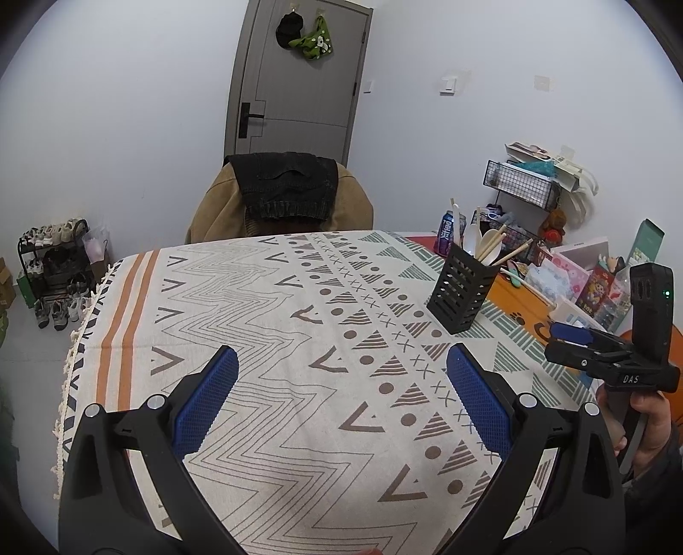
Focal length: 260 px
Q: How far back from the lens is the black slotted utensil holder at (461, 293)? Give it in inches. A rough figure will do.
A: 14 in
Q: Please tell me the depth of the point at (337, 205) as seen from the camera. Give it in inches. A rough figure will do.
A: 29 in
Q: Depth to the jacket at (281, 192), please. Give it in inches. A rough figure will do.
A: 25 in
Q: How far back from the lens is the patterned tablecloth at (273, 324)? Give it in inches. A rough figure will do.
A: 13 in
Q: Report the depth value at the point at (338, 238). Give it in inches. A rough figure will do.
A: 24 in
Q: In this picture, how far from the camera is the point at (522, 83)? Give it in inches. A rough figure will do.
A: 25 in
Q: how far away is the jacket at (281, 192) from the patterned tablecloth at (273, 324)
Give it in inches. A rough figure will do.
A: 16 in
